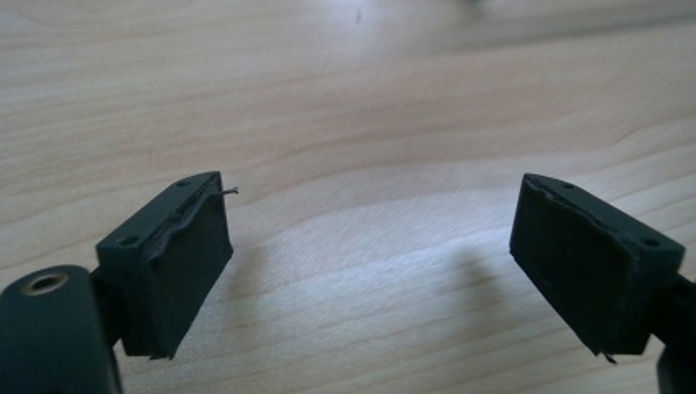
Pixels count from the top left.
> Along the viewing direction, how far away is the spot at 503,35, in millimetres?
~158mm
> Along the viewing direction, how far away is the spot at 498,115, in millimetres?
~137mm
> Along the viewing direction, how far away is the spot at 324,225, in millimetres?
~116mm
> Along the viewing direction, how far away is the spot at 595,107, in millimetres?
~139mm
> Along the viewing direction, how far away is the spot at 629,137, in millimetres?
~133mm
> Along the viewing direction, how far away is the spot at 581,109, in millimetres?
~139mm
